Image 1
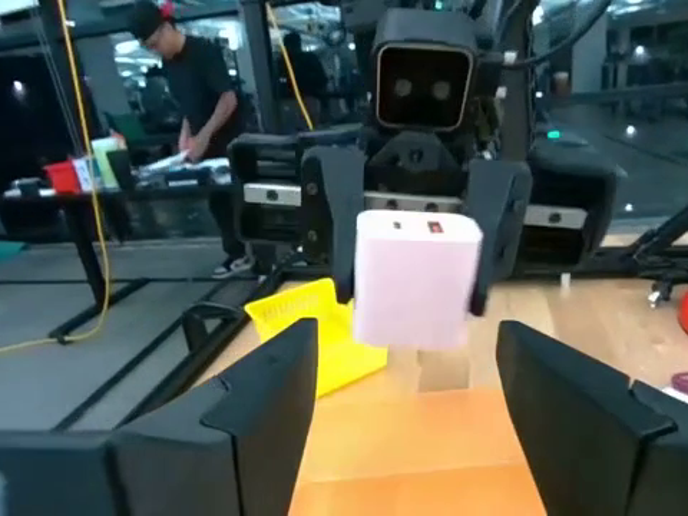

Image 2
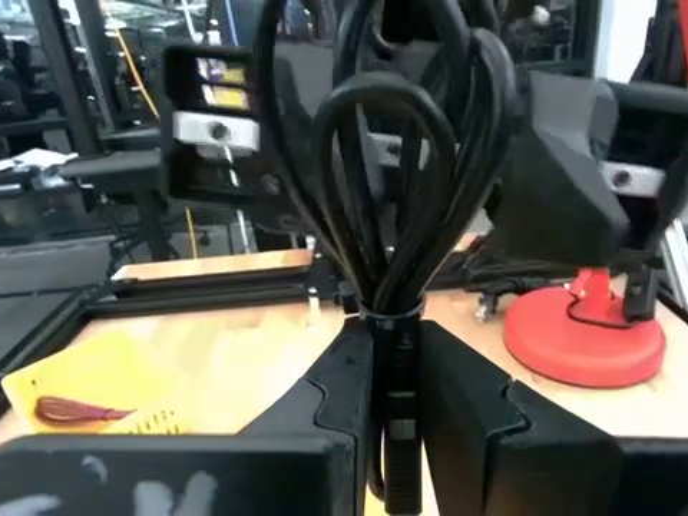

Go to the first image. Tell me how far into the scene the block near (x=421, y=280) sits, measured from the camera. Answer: about 15.5 centimetres
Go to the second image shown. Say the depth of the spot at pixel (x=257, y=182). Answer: about 17.7 centimetres
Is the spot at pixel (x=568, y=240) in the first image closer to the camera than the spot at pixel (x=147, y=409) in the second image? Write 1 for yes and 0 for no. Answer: 1
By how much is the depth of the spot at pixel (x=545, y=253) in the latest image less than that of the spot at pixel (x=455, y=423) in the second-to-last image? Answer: 20.7 centimetres
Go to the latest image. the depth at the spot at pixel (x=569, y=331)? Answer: about 45.1 centimetres
